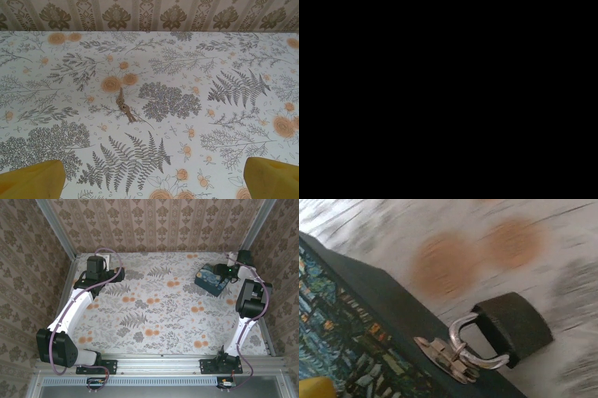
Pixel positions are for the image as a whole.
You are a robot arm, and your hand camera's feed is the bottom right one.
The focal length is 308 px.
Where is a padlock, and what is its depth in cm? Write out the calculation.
Pixel: (513, 325)
Opposite edges: (479, 303), (518, 362)
Size in the image = √((518 - 479)² + (362 - 303)²) = 71 px
Real size ≈ 3.1 cm
Distance = focal length · real size / size in the image = 308 · 3.1 / 71 = 13.4 cm
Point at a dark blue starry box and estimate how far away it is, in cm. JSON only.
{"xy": [311, 321], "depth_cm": 10.3}
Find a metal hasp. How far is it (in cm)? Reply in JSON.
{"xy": [444, 356], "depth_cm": 10.9}
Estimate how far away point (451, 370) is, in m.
0.104
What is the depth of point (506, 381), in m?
0.149
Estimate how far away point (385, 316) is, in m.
0.102
